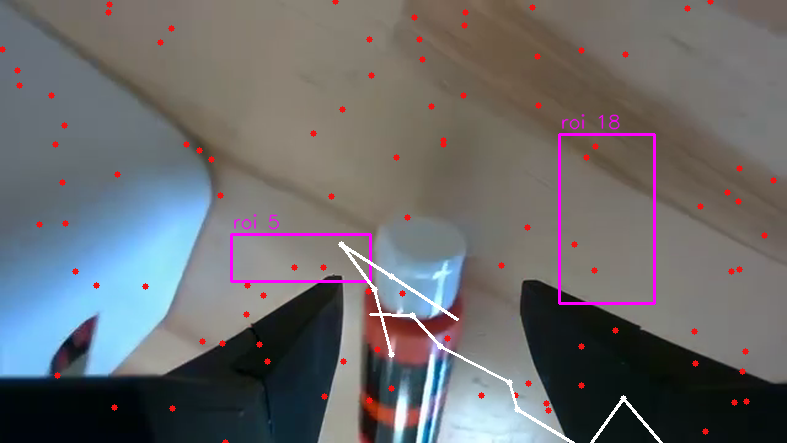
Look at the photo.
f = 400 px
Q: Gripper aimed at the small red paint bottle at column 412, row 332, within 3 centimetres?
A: yes
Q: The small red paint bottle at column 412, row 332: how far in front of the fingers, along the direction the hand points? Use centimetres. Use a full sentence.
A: Depth-wise, along the approach, the small red paint bottle at column 412, row 332 lies in front of the fingers by 0.5 centimetres.
